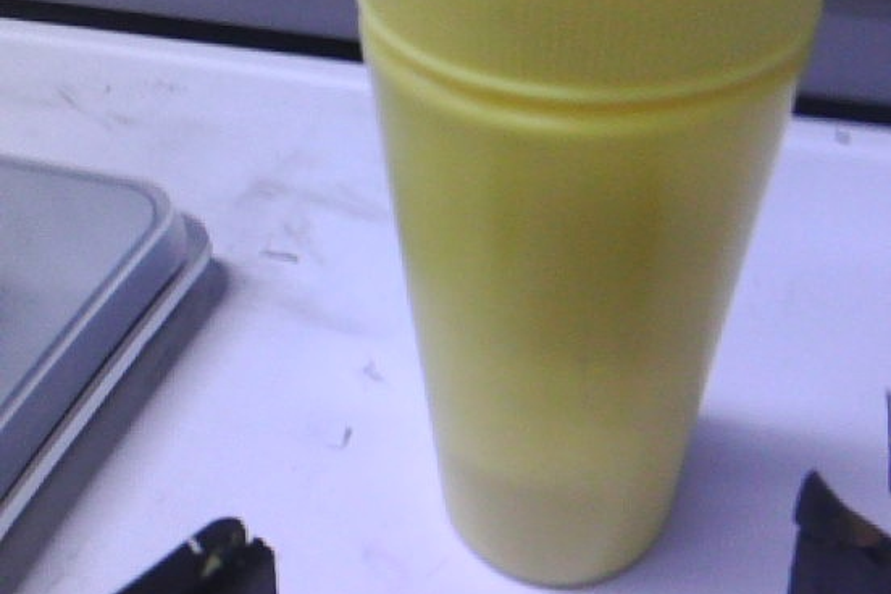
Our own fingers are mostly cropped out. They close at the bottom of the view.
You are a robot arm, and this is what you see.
claw alignment to the scale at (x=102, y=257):
Left: 4.9 in / up: 0.6 in
the scale depth value:
9.2 in
